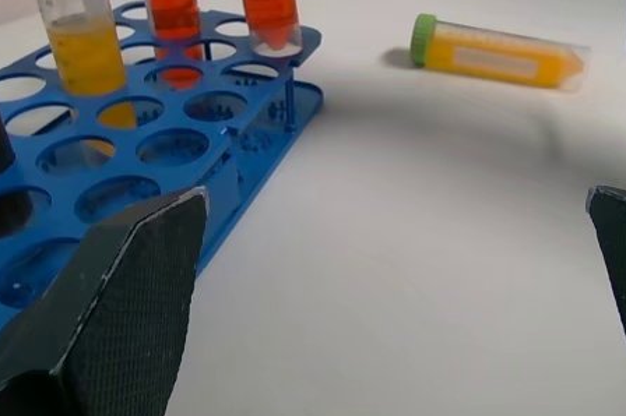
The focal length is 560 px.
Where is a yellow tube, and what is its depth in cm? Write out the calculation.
Location: (452, 48)
Endpoints: (412, 38), (581, 74)
Size in pixels = √((581 - 412)² + (74 - 38)²) = 173 px
Actual size ≈ 11.8 cm
Distance = focal length · actual size / size in pixels = 560 · 11.8 / 173 = 38.2 cm
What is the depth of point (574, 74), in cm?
38.2
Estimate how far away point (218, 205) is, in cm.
23.5
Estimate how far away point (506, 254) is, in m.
0.237
